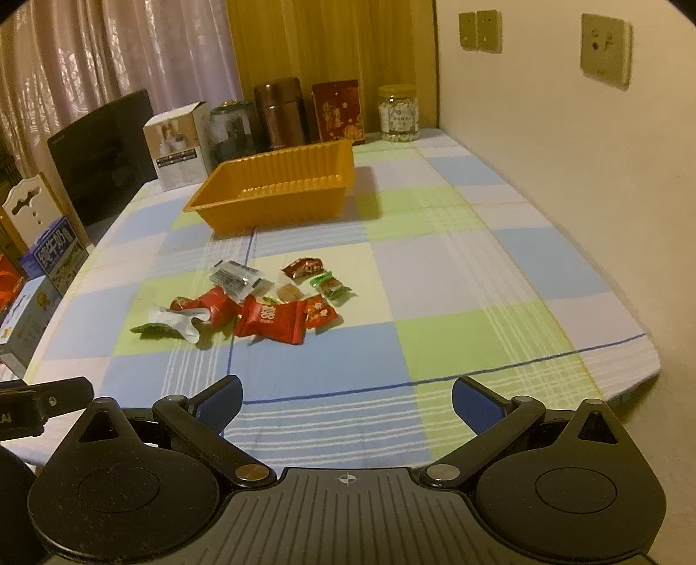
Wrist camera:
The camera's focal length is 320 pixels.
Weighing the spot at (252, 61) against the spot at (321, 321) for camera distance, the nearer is the spot at (321, 321).
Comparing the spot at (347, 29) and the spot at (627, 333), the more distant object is the spot at (347, 29).
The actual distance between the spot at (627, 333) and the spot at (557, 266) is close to 0.131 metres.
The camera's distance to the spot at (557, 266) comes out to 0.362 metres.
